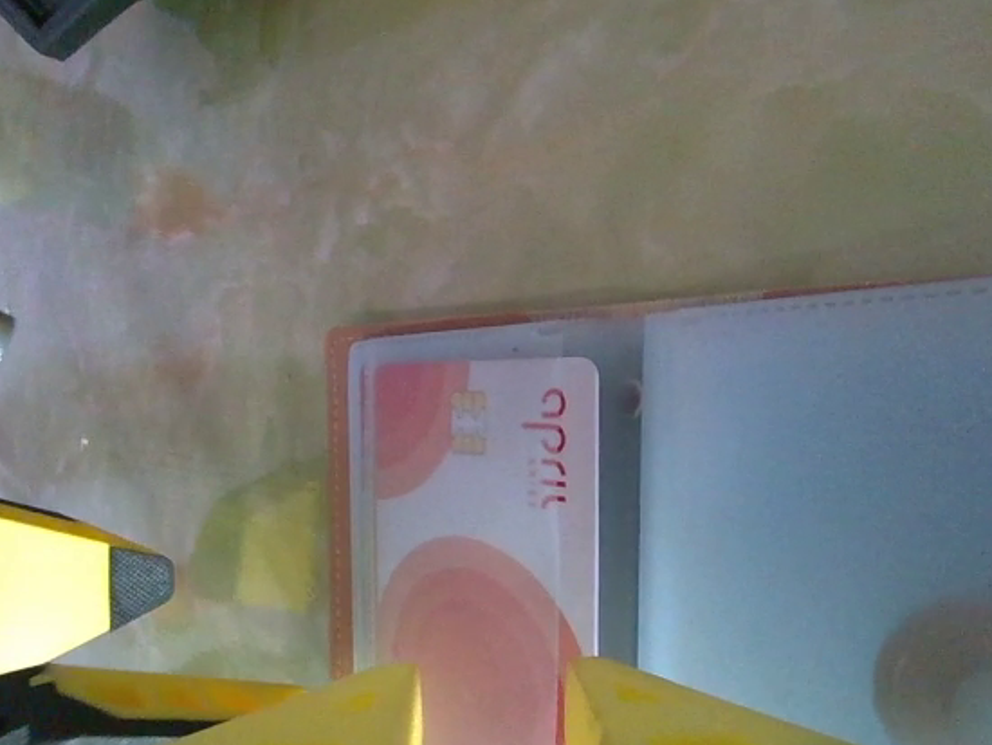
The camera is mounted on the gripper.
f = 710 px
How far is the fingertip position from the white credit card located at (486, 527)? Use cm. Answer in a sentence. That's about 3.7 centimetres.
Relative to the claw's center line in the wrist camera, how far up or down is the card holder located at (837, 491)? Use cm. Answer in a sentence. Moving 2.7 centimetres up aligns it.
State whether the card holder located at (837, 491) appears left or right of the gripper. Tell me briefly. Going by the photo, right.
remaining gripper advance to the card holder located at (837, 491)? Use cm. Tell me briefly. About 0.7 centimetres.
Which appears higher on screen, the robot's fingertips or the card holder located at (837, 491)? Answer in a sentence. In the image, the card holder located at (837, 491) appears higher than the robot's fingertips.
